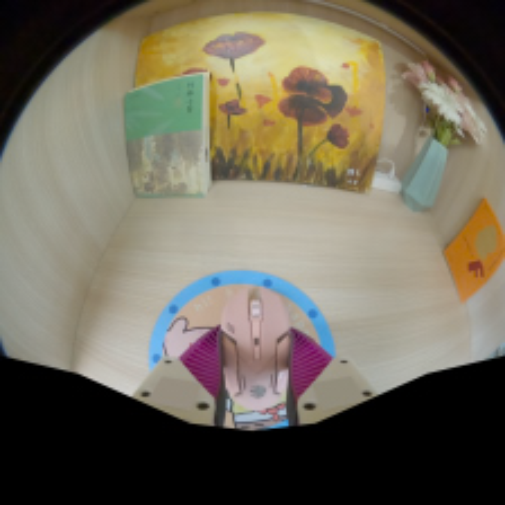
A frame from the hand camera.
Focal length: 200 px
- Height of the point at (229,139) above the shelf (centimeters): 9.1
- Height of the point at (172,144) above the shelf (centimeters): 10.3
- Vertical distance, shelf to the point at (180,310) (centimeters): 0.0
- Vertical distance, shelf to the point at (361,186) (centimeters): 2.3
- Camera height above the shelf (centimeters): 22.4
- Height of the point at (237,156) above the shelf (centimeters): 5.6
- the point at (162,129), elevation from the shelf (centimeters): 13.6
